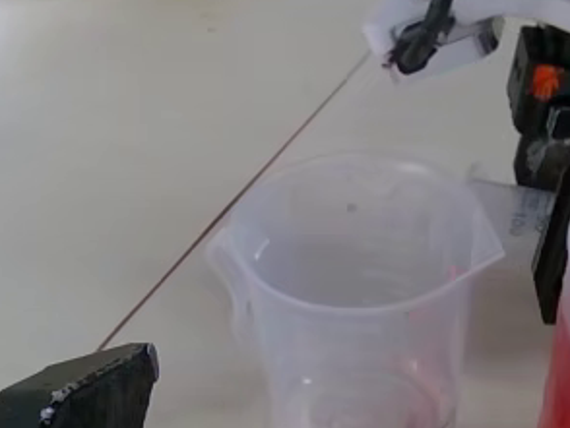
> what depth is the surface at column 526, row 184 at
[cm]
Approx. 28.7 centimetres.
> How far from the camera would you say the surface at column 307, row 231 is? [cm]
Approx. 24.3 centimetres.
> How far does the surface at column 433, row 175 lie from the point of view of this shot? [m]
Approx. 0.228 metres.
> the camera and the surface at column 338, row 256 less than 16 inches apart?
Yep.
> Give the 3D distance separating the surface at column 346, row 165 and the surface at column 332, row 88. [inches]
Approx. 8.9 inches.
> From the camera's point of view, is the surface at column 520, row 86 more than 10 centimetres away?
Yep.
